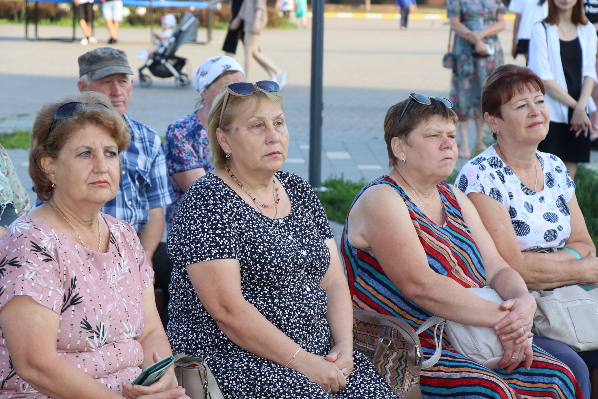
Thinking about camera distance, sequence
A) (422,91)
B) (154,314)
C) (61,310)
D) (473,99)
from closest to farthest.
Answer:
1. (61,310)
2. (154,314)
3. (473,99)
4. (422,91)

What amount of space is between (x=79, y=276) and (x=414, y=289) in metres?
1.89

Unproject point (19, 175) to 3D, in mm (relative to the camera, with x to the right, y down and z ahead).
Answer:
(-2817, -243, 13117)

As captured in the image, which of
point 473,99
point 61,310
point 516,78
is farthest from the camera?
point 473,99

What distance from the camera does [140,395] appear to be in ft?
13.8

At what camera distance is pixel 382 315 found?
5641 millimetres

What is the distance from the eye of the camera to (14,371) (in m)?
4.02

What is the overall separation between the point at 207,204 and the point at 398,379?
107cm

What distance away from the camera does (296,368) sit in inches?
194

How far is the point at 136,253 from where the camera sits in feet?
15.7

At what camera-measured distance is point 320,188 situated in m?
12.9

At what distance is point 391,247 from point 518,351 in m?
0.69

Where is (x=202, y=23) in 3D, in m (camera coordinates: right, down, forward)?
(-3.72, -6.82, 50.47)

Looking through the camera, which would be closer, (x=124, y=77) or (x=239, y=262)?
(x=239, y=262)

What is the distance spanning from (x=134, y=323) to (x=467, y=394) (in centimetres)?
144

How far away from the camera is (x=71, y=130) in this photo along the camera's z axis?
4359mm

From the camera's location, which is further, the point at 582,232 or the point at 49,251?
the point at 582,232

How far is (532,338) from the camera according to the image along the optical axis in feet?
19.4

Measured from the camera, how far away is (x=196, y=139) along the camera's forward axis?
303 inches

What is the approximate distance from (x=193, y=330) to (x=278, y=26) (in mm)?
50224

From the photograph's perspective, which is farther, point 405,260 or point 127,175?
point 127,175

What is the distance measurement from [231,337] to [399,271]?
97 cm

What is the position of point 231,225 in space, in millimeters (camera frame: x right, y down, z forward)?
(-259, 100, 5020)
